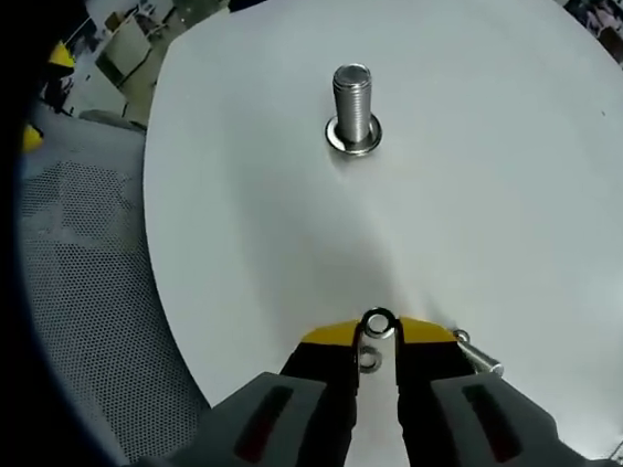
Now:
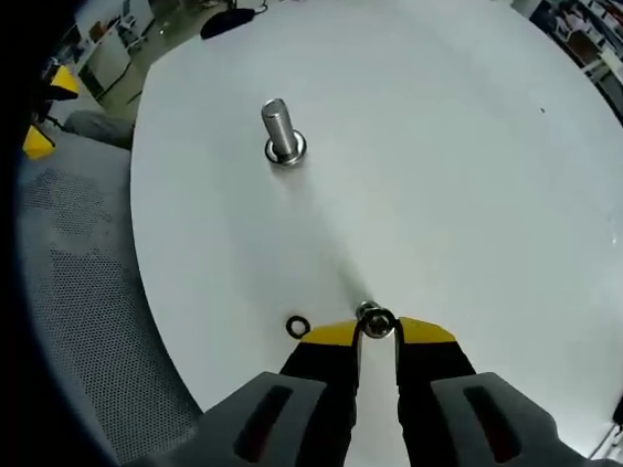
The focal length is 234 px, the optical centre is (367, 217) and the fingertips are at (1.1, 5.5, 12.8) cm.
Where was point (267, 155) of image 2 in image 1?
[327, 138]
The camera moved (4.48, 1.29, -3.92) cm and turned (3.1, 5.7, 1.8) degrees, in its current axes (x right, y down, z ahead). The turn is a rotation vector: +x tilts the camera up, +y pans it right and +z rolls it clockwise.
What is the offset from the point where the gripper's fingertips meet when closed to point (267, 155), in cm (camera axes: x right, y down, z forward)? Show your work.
Match in image 1: (327, 138)
Lens distortion: too large to triangulate
Depth by eye ≈ 18.6 cm
Right of the camera ≈ -8.7 cm
Down from the camera ≈ -5.4 cm
Offset = (right, down, depth) - fingertips = (-8.7, -5.4, 18.6) - (1.1, 5.5, 12.8) = (-9.8, -10.9, 5.8) cm
If I closed now, would that point be between the fingertips? no
